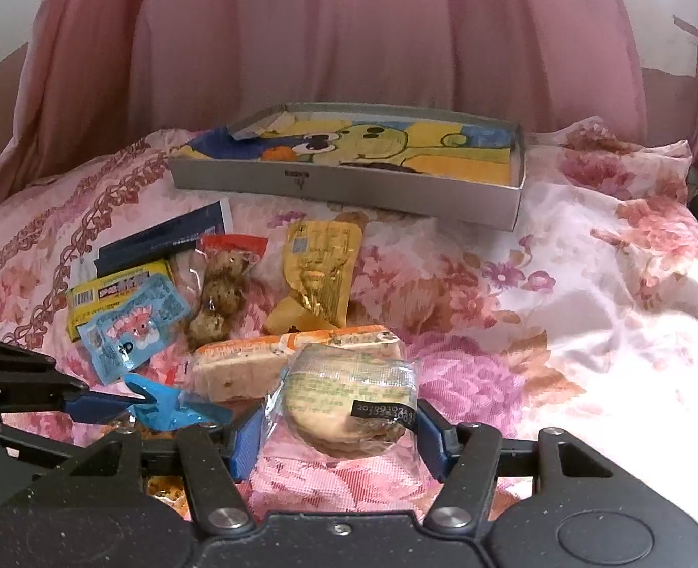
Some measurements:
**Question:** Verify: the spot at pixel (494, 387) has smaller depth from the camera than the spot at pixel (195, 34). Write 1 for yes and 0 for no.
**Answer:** 1

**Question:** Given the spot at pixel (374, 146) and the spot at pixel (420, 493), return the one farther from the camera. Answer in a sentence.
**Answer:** Between the spot at pixel (374, 146) and the spot at pixel (420, 493), the object deeper in the scene is the spot at pixel (374, 146).

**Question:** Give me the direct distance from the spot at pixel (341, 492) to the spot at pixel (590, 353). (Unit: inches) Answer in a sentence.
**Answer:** The real-world distance between the spot at pixel (341, 492) and the spot at pixel (590, 353) is approximately 8.1 inches.

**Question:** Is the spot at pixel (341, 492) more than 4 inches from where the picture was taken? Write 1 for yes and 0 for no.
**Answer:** 1

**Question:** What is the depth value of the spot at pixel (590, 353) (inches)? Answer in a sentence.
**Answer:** From the lens, the spot at pixel (590, 353) is about 9.5 inches away.

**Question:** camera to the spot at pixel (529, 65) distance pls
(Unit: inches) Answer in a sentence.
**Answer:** From the lens, the spot at pixel (529, 65) is about 19.0 inches away.

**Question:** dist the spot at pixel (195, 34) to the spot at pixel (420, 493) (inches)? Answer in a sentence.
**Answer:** The spot at pixel (420, 493) lies at a distance from the spot at pixel (195, 34) of about 27.6 inches.

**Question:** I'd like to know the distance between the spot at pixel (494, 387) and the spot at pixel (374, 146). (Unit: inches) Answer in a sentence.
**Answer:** Taking depth into account, the spot at pixel (494, 387) and the spot at pixel (374, 146) are 12.4 inches apart.

